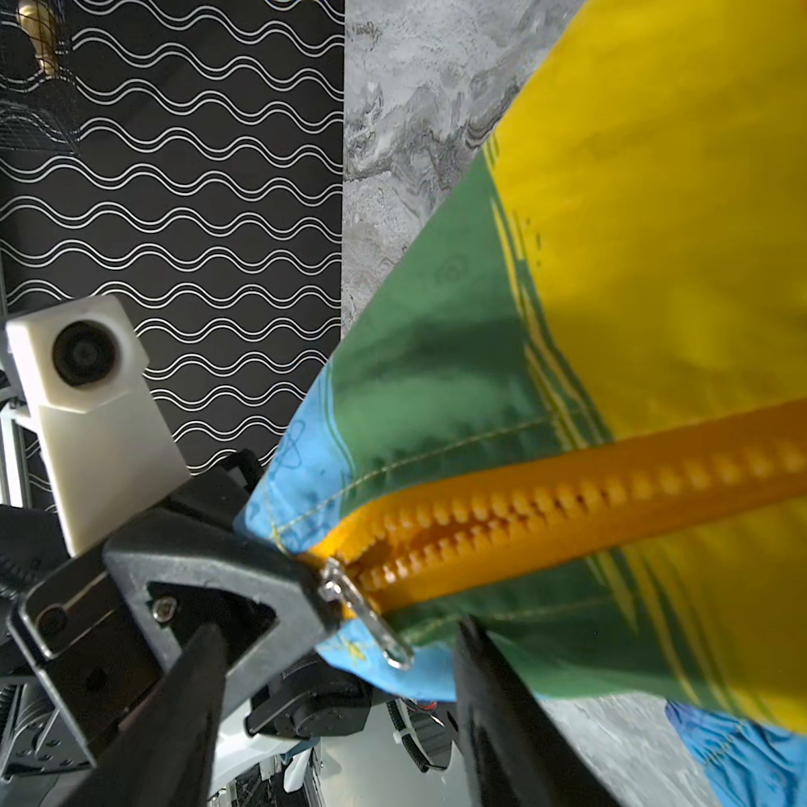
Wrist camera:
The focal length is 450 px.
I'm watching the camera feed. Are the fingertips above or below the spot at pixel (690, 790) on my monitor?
The fingertips appear above the spot at pixel (690, 790) in the image.
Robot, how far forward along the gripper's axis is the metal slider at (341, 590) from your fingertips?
The metal slider at (341, 590): 0.7 centimeters.
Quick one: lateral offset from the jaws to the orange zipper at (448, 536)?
Looks like 2.2 centimeters to the right.
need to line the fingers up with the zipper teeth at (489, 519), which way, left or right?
Right, no doubt.
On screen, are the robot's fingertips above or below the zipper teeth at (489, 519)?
The robot's fingertips appear below the zipper teeth at (489, 519) in the image.
